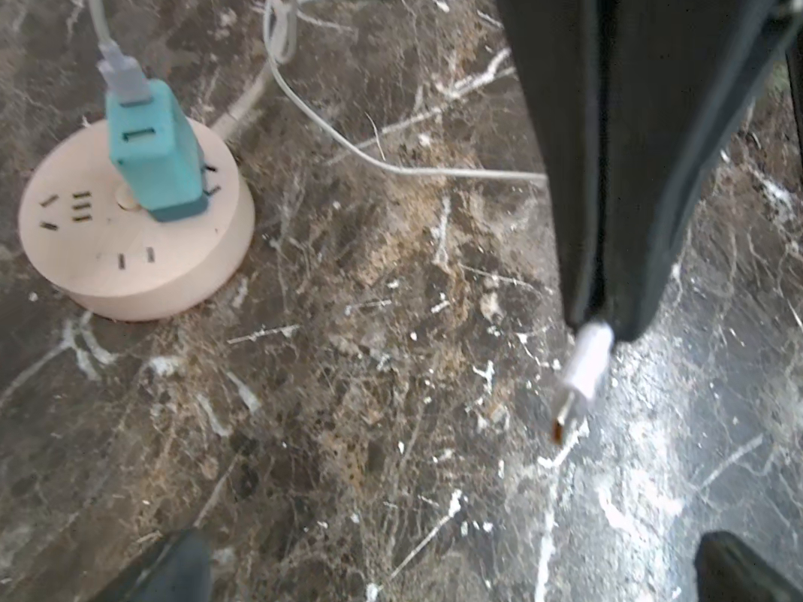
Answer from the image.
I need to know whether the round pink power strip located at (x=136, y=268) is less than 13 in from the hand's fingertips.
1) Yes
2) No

1

